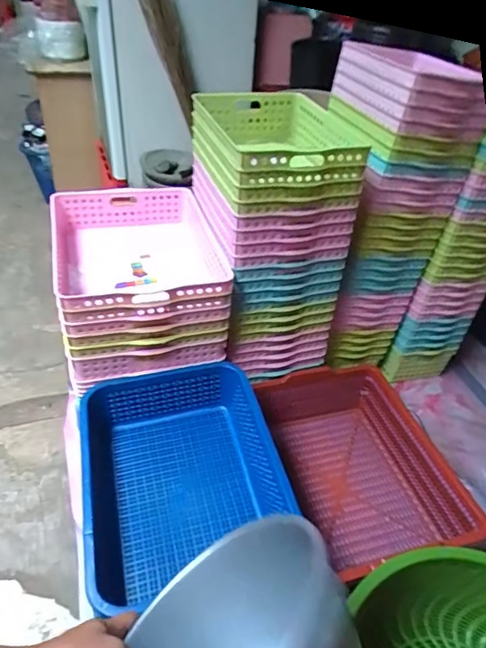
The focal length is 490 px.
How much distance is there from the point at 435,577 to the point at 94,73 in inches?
92.70

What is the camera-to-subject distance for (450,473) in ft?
3.06

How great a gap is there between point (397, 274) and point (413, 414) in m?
0.31

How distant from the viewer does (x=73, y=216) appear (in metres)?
0.93

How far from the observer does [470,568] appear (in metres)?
0.56

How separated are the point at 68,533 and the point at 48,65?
1755mm

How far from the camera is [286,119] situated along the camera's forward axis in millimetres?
937

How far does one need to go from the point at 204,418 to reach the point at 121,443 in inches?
5.60

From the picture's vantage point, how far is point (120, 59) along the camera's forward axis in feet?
7.24

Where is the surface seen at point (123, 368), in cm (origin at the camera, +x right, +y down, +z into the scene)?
(-19.4, 7.2, 79.4)

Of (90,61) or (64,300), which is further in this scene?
(90,61)

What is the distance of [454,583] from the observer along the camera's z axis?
58.7 centimetres

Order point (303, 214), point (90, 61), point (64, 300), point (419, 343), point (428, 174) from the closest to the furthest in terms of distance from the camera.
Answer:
point (64, 300), point (303, 214), point (428, 174), point (419, 343), point (90, 61)

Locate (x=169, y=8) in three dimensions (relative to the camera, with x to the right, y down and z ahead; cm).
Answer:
(-24.8, -105.7, 163.0)

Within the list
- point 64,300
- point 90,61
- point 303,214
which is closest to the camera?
point 64,300

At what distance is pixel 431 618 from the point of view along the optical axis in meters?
0.59

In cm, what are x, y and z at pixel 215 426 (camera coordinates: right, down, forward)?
(-4.7, 17.1, 81.3)

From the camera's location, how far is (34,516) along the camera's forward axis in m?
1.26

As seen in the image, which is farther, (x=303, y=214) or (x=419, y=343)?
(x=419, y=343)

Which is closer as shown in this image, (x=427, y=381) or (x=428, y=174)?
(x=428, y=174)

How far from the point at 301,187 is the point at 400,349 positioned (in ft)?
1.68

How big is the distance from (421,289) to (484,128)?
0.32 metres

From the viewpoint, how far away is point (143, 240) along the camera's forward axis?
1.02 m
